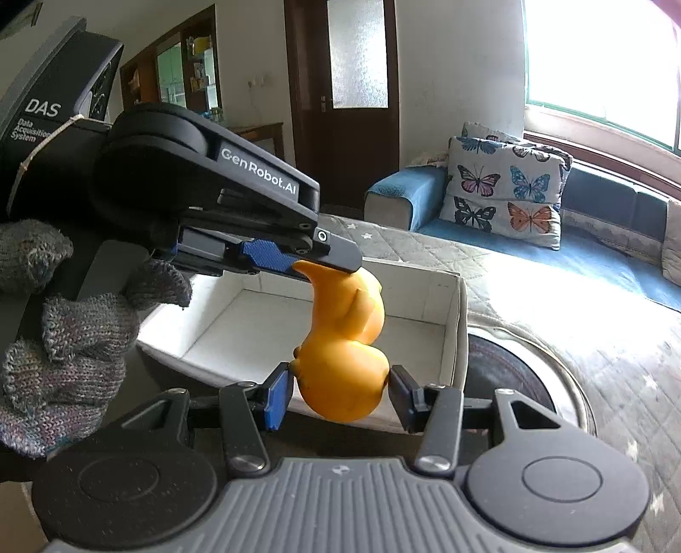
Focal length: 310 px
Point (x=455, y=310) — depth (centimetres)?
approximately 28.2 cm

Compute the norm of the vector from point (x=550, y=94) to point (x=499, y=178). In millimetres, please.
approximately 1309 mm

